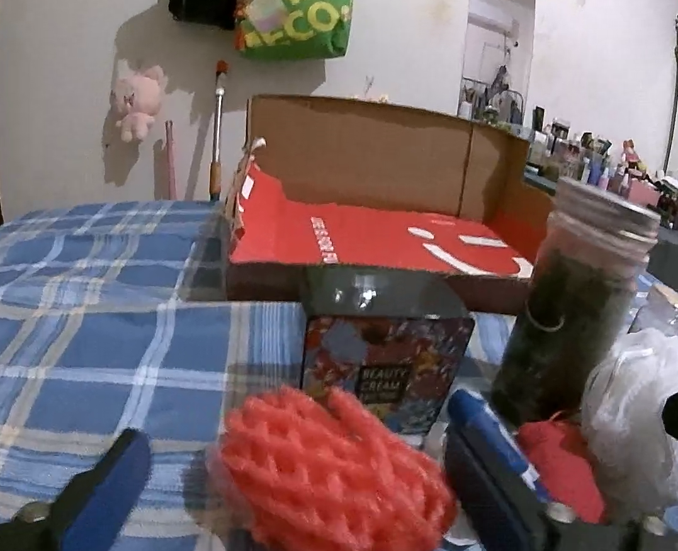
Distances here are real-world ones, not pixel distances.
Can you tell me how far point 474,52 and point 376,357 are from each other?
4.743ft

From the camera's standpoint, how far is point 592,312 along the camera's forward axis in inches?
5.98

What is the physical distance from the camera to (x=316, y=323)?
135 millimetres

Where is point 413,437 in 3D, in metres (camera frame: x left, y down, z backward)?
(-0.036, 0.073, -0.165)

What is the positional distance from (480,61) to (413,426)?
4.743 ft

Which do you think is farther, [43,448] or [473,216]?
[473,216]

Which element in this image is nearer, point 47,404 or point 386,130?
point 47,404

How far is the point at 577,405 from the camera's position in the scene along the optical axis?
17.0 centimetres

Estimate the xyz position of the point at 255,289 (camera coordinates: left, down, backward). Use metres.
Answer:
(0.052, 0.009, -0.239)

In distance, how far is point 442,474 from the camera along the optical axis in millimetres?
93

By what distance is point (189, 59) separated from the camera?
3.510 ft

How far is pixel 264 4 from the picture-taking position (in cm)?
88.4

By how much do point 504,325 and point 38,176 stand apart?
1574mm

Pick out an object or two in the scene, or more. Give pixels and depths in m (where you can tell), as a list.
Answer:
- orange mesh bath puff (337, 487)
- cream box (387, 354): 0.147 m

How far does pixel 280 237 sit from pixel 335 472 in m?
0.276

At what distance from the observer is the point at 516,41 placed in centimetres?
118.0

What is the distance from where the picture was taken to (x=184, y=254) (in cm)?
31.5

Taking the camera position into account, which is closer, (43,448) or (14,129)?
(43,448)
